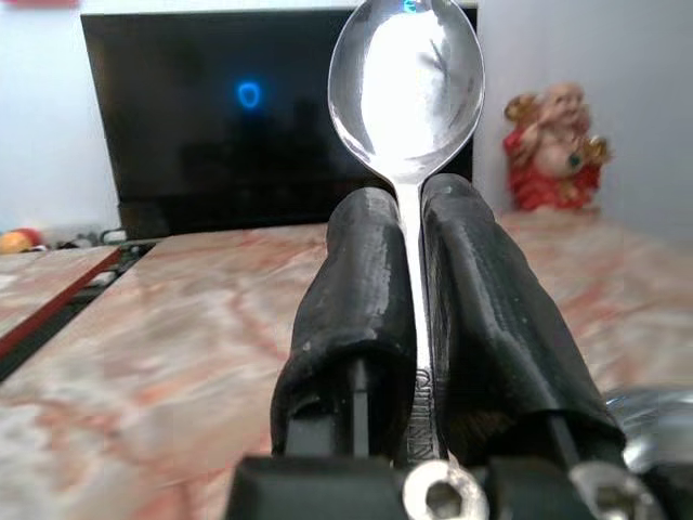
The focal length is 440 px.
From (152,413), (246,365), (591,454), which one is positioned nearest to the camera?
(591,454)

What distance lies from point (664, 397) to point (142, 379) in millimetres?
396

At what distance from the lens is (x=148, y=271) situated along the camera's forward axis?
700 millimetres

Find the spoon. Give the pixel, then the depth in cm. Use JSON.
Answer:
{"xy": [407, 87], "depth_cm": 11.1}

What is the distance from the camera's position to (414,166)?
0.110m

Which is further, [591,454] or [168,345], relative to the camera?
[168,345]

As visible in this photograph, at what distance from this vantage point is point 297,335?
0.250 feet

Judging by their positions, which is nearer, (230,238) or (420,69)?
(420,69)

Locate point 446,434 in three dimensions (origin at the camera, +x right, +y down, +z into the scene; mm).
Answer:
(18, 31, 73)

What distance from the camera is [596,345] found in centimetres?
41.1

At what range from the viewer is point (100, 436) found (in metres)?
0.319

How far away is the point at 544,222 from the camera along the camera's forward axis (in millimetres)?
891

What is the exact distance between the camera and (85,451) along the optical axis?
0.305 m

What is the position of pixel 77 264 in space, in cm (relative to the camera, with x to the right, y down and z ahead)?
(-49.7, 2.1, 80.8)

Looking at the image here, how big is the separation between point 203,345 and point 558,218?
0.780 m

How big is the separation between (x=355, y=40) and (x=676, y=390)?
27.9 cm

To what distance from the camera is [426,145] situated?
11.1 centimetres

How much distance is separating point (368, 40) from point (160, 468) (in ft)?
0.959
